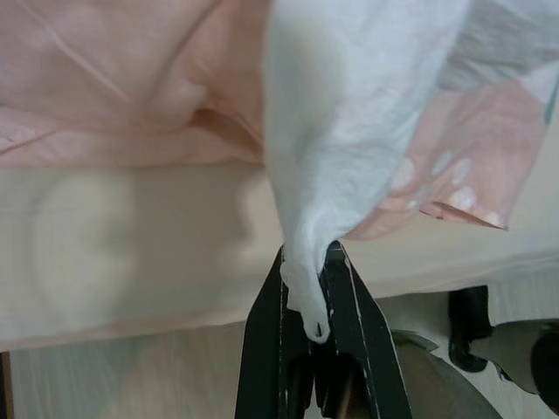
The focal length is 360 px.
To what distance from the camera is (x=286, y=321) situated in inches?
2.83

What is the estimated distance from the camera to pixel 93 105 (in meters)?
0.142

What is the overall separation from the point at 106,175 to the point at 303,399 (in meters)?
0.173

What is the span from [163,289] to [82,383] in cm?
56.2

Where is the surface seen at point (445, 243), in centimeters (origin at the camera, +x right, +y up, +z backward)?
(10.2, -2.3, -22.3)

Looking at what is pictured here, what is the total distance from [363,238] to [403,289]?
1.97 inches

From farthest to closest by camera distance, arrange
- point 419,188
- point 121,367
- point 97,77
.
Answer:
1. point 121,367
2. point 419,188
3. point 97,77

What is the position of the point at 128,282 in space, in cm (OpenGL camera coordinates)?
(-9.1, -4.4, -20.8)

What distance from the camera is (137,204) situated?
0.202 m

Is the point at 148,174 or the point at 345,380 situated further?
the point at 148,174

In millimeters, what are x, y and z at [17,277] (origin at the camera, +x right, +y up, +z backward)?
(-155, -40, -205)

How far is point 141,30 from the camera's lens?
11.4 cm

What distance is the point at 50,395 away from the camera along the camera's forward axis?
616 millimetres

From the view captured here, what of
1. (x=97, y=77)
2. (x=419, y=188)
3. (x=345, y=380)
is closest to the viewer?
(x=345, y=380)

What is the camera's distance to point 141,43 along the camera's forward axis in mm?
117

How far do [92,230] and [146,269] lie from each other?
0.038 meters

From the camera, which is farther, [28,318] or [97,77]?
[28,318]

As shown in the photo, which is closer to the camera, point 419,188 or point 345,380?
point 345,380

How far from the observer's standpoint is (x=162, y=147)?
0.177 meters

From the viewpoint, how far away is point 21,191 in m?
0.198

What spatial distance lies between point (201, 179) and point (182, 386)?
0.568 meters

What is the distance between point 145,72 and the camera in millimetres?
128

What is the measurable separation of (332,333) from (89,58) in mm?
120
